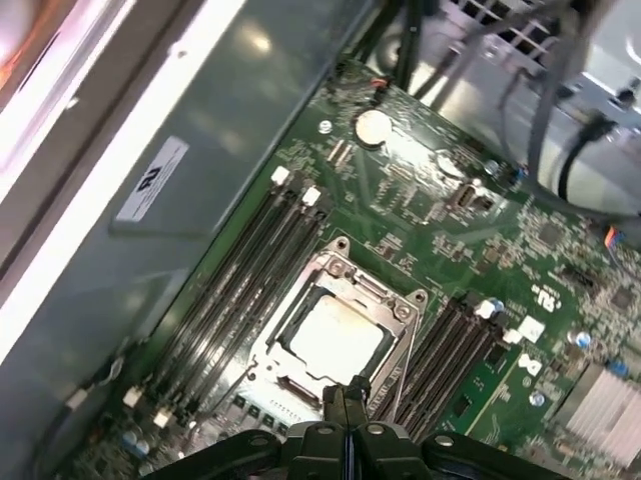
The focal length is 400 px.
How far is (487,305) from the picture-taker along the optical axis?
0.218m

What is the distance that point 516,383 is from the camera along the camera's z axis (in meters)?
0.237

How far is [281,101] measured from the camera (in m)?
0.195

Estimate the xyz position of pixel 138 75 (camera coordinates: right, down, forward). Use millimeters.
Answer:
(-38, -36, 83)

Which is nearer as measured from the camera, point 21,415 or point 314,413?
point 21,415

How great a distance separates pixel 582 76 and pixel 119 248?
185 mm

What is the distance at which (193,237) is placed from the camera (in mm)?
202

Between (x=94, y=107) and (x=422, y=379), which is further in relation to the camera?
(x=422, y=379)

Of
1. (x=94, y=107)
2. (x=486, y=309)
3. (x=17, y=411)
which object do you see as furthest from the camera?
(x=486, y=309)

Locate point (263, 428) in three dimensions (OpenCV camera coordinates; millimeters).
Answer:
(-33, 110, 236)

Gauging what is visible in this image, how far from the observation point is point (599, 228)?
0.777ft

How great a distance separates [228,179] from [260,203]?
1.48 inches

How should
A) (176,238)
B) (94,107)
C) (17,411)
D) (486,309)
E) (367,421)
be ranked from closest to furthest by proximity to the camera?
1. (94,107)
2. (367,421)
3. (17,411)
4. (176,238)
5. (486,309)

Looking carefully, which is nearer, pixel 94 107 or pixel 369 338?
pixel 94 107

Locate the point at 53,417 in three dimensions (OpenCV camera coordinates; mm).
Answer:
(-121, 79, 179)

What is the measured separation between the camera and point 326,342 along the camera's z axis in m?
0.228

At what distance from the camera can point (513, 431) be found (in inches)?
9.34

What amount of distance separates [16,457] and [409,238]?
216mm

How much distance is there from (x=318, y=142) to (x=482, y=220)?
0.108 meters

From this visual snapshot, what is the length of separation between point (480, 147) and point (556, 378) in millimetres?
147

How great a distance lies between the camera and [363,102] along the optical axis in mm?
236

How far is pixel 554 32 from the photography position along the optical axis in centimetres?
21.4

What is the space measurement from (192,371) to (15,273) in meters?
0.166
